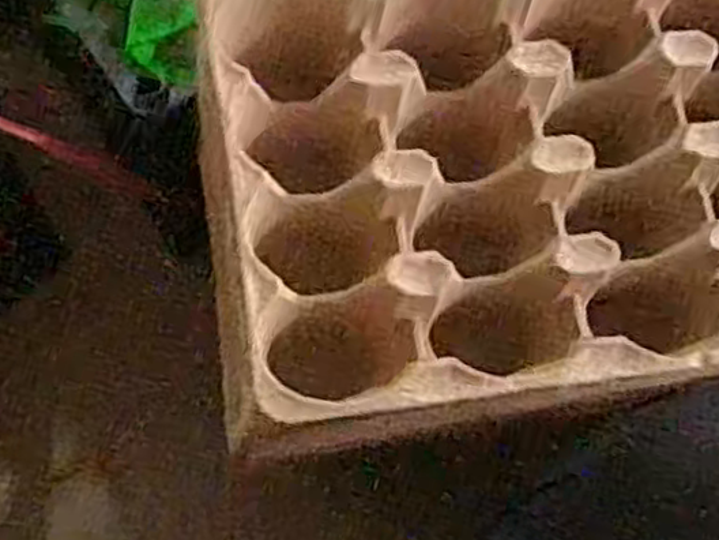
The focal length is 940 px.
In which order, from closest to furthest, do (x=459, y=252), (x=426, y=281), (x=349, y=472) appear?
(x=426, y=281)
(x=459, y=252)
(x=349, y=472)

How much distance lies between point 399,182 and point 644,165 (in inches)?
6.60

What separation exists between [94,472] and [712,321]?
1.621 ft

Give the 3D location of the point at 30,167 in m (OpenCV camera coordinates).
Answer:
(-0.271, -0.085, 0.764)

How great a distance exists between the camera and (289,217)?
0.562 meters

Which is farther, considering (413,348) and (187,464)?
(187,464)

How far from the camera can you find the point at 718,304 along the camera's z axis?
59.2cm

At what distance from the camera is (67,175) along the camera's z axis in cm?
77.5

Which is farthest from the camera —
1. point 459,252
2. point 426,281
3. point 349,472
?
point 349,472

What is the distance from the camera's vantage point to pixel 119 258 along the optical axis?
0.786m

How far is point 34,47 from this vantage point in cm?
84.2

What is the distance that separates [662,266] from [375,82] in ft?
0.682

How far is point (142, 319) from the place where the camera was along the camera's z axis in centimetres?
79.2

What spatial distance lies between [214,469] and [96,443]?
102 mm

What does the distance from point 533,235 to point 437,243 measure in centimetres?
5.9

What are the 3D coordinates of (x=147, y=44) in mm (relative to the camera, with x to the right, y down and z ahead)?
(-163, -173, 716)

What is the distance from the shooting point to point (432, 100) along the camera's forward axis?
1.942ft

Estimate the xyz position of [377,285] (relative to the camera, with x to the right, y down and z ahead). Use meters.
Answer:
(0.010, 0.009, 0.530)

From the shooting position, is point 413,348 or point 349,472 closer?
point 413,348

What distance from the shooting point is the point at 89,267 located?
2.581 feet

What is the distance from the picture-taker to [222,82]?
1.764 ft

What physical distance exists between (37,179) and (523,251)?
41.2 centimetres

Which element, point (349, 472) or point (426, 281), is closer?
point (426, 281)
